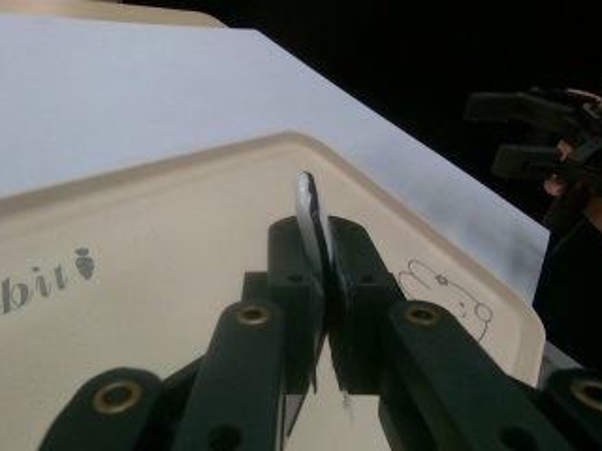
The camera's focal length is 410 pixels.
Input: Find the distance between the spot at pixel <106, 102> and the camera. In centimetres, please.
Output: The camera is 30.7cm from the spot at pixel <106, 102>.
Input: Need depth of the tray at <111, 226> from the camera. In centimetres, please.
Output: About 22.0cm from the camera.
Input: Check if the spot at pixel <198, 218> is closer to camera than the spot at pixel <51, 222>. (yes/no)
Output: no
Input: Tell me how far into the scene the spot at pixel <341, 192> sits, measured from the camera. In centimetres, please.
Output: Around 36.1cm.
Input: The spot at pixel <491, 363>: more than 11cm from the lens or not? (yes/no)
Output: no
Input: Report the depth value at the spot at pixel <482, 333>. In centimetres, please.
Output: It's about 29.9cm away.
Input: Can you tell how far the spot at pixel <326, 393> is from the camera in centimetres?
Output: 20.5cm from the camera.
